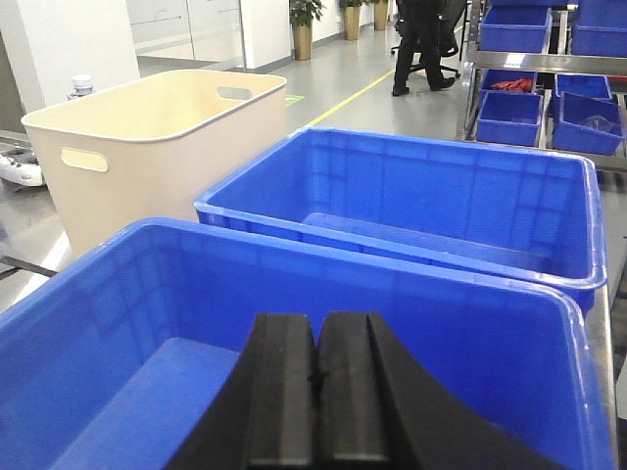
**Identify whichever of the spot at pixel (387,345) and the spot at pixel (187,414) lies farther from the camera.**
When the spot at pixel (387,345) and the spot at pixel (187,414) are compared by camera distance, the farther is the spot at pixel (187,414).

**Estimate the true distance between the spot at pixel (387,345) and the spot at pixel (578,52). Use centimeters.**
The segment joining the spot at pixel (387,345) and the spot at pixel (578,52) has a length of 302.6 cm.

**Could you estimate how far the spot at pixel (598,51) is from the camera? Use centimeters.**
The depth of the spot at pixel (598,51) is 256.7 cm.

